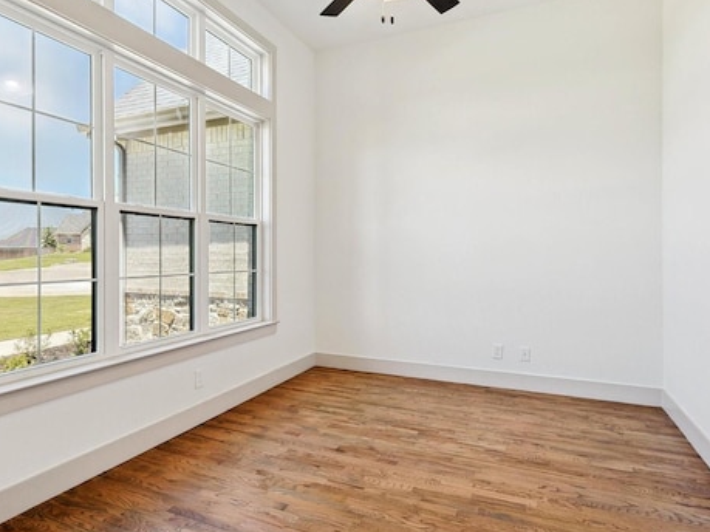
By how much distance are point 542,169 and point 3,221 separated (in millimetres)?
3931

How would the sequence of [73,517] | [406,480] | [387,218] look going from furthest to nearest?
1. [387,218]
2. [406,480]
3. [73,517]

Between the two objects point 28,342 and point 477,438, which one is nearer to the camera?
point 28,342

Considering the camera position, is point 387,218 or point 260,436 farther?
point 387,218

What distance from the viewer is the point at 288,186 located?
4.38 meters

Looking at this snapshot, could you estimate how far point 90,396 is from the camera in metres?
2.42

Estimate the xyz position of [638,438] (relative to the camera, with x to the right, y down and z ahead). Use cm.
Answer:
(191, 116, 305)

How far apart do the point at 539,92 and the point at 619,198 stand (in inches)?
46.0

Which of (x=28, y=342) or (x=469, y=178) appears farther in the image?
(x=469, y=178)

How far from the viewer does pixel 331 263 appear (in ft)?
15.7

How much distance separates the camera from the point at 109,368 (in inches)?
98.9

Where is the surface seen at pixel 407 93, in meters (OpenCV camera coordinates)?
(0.52, -1.75, 4.46)

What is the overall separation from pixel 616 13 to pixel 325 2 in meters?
2.45

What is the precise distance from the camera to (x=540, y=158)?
13.1 feet

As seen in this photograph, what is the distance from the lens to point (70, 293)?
242cm

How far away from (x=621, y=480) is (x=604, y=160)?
2.55 meters

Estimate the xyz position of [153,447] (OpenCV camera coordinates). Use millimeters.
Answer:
(-1291, 1161, 2788)

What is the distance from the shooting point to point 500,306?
13.6 ft

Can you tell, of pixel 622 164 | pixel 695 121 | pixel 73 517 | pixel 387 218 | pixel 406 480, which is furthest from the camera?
pixel 387 218

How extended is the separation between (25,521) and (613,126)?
473 centimetres

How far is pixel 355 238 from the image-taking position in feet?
15.4

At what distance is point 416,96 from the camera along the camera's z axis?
14.5 ft

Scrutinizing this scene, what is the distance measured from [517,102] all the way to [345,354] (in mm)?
3002
